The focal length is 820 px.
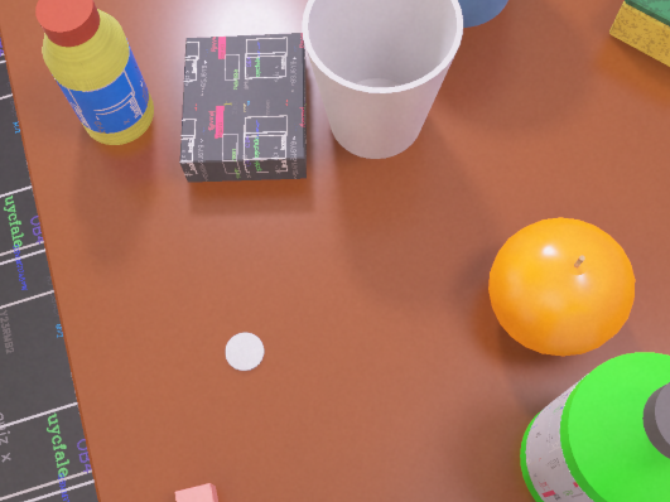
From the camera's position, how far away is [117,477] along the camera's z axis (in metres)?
0.43

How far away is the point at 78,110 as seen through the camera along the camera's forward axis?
46.9 centimetres

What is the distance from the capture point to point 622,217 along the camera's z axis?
48.0 centimetres

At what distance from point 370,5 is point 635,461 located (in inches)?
10.78

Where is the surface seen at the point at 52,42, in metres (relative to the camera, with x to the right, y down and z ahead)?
(-0.149, -0.110, 0.423)

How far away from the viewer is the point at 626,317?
41.5 centimetres

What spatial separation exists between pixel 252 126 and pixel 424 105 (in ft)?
0.33

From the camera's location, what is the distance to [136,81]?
0.47m

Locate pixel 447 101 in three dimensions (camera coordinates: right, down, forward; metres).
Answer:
(0.068, -0.092, 0.509)

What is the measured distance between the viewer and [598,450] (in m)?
0.33

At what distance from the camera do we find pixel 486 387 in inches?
17.57

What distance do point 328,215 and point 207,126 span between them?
0.09 metres

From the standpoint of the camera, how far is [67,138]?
1.657 ft

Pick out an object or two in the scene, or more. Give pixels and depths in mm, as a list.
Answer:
- coin (245,351): 453 mm
- box (244,109): 479 mm
- cup (381,48): 488 mm
